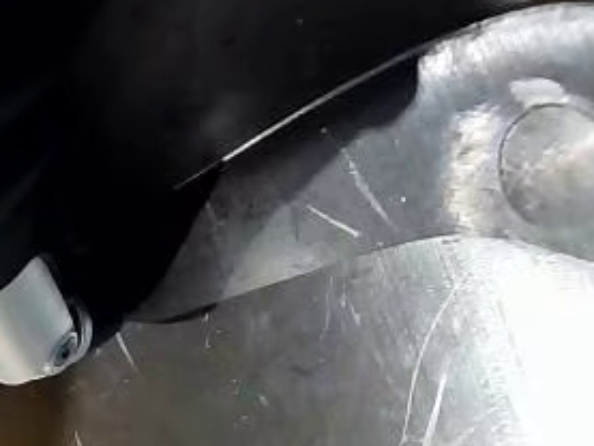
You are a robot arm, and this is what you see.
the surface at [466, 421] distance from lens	9 centimetres
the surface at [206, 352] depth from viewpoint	11 centimetres
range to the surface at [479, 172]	10 centimetres
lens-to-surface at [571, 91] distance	9 centimetres
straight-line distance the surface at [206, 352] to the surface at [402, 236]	4 centimetres
